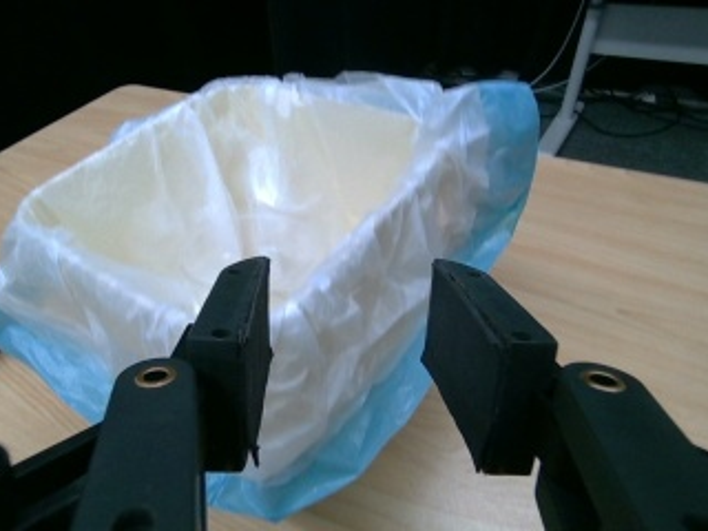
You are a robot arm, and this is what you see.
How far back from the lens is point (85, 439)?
0.063 meters
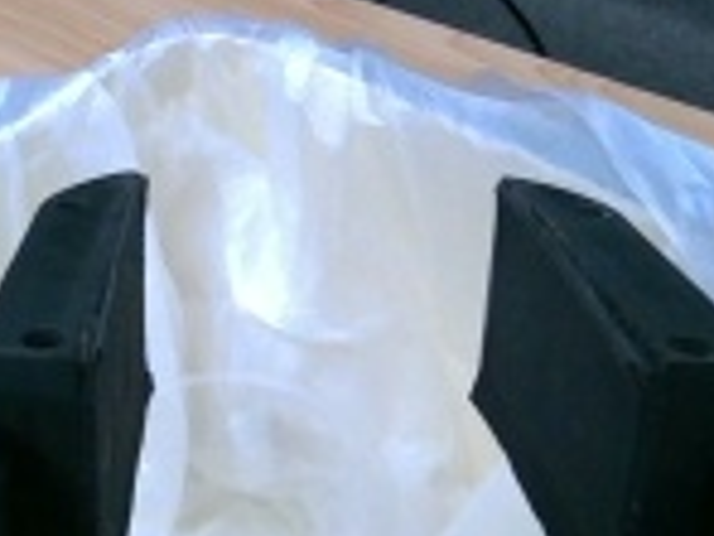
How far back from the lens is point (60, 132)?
0.243 meters
